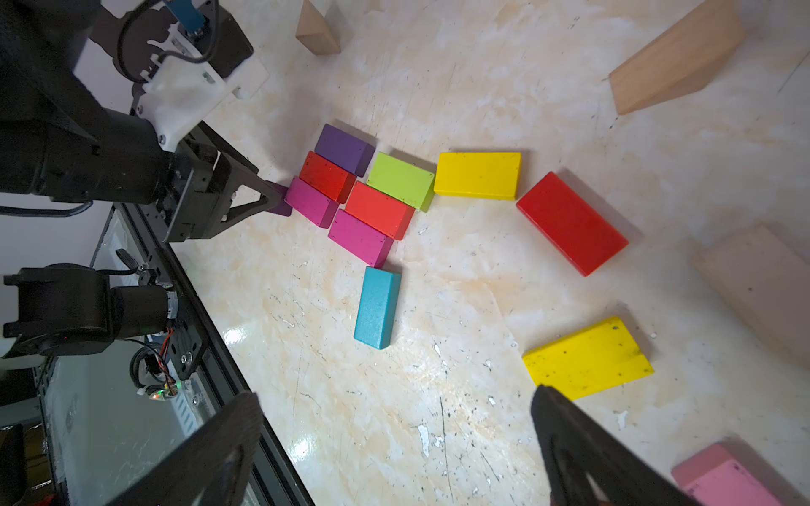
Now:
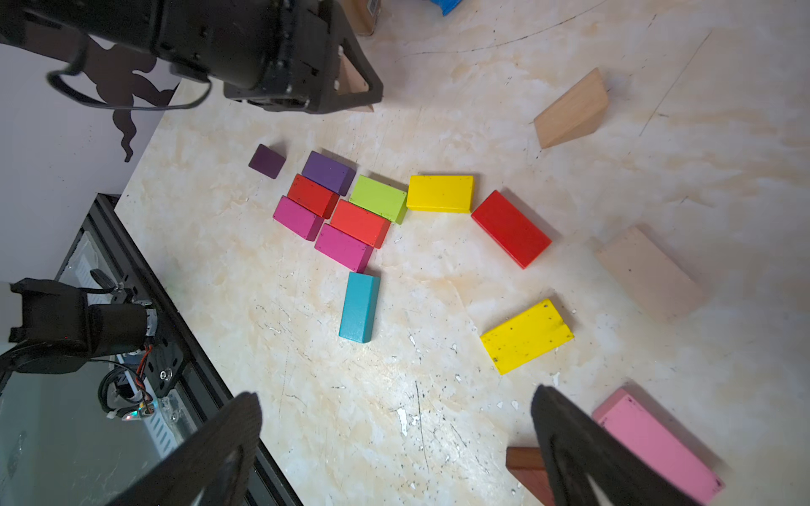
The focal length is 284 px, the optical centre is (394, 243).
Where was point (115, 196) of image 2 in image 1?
hidden
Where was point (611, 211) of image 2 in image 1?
[721, 201]
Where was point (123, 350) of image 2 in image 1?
[146, 331]
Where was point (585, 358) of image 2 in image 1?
[666, 397]
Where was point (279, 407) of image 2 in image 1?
[294, 404]
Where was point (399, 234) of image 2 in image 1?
[424, 224]
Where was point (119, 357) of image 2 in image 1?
[146, 336]
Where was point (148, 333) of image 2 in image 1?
[170, 316]
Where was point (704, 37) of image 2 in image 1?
out of view
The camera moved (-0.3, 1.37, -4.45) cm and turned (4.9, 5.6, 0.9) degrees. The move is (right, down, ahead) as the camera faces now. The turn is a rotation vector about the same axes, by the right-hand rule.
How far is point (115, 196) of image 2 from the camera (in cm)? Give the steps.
In image 1: hidden, so can't triangulate
Depth: about 56.6 cm
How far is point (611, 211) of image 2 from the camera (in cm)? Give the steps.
In image 1: (721, 201)
Lens distortion: small
Without the rotation = (721, 201) rotated by (-4.9, -5.6, -0.9) degrees = (660, 224)
Parallax in x = 660 - 611 = 49 px
Pixels from centre = 660 - 394 = 266 px
Depth = (focal length * move right - pixels from centre * move ahead) / parallax = (284 * (-0.3) - 266 * (-4.45)) / 49 = (-85.2 - (-1183.7)) / 49 = 1098.5 / 49 = 22.4 cm
